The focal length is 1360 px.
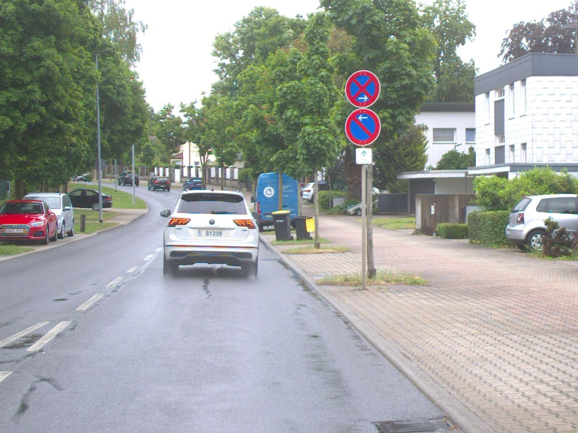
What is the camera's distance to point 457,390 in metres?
10.2

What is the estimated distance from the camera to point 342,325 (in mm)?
15320

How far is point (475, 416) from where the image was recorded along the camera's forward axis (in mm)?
8952

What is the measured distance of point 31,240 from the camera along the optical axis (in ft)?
119

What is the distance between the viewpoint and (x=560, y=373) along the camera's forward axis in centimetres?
1073

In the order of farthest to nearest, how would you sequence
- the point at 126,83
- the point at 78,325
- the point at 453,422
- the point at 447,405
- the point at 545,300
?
the point at 126,83 → the point at 545,300 → the point at 78,325 → the point at 447,405 → the point at 453,422

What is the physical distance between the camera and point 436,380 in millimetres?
10815

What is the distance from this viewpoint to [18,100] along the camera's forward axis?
41825mm

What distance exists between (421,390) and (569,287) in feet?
33.8

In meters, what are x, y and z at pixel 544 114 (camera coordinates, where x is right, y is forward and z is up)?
(10.69, 56.60, 4.23)

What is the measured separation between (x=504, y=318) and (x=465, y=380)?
505 centimetres

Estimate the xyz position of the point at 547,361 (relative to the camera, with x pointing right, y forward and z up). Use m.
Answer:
(2.21, 11.59, -1.24)

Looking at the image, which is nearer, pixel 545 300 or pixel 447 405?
pixel 447 405

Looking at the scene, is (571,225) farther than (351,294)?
Yes

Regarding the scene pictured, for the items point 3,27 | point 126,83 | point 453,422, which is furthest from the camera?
point 126,83

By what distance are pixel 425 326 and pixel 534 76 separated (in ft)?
149

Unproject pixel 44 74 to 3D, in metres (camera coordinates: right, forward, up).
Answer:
(-7.61, 42.28, 4.40)

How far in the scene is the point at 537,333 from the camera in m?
14.0

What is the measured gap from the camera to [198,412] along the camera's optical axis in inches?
368

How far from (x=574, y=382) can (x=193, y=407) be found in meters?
2.95

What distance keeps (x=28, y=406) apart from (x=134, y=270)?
15.2 meters

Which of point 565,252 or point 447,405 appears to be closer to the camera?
point 447,405

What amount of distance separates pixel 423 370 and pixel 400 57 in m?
12.3
